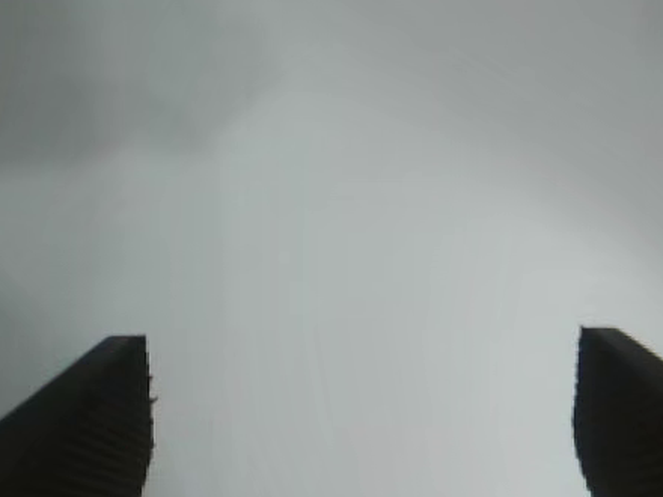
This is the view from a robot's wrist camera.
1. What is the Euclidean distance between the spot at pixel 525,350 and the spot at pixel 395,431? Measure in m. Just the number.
0.062
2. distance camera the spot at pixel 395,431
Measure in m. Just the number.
0.322
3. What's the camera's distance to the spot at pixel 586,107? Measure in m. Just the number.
0.292
